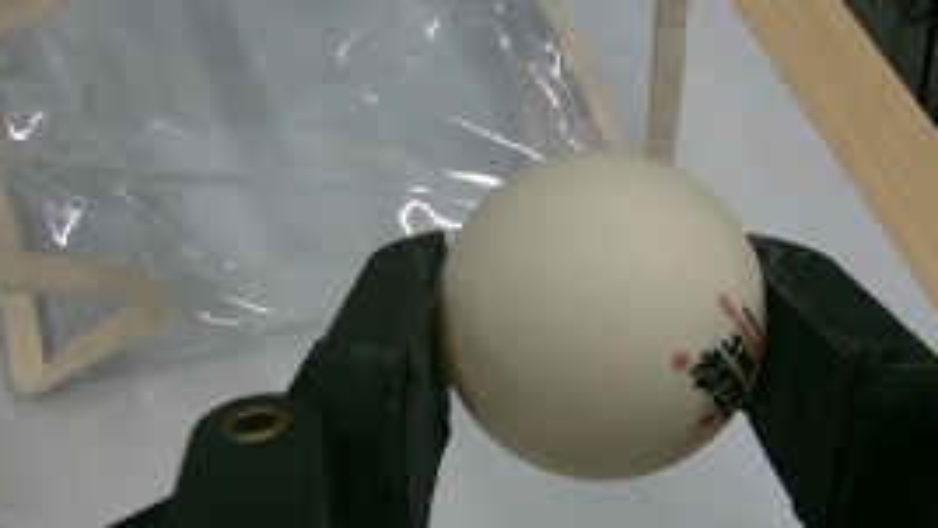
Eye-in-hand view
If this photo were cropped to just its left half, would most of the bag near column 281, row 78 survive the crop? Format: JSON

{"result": "yes"}

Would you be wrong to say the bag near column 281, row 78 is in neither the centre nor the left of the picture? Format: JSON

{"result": "yes"}

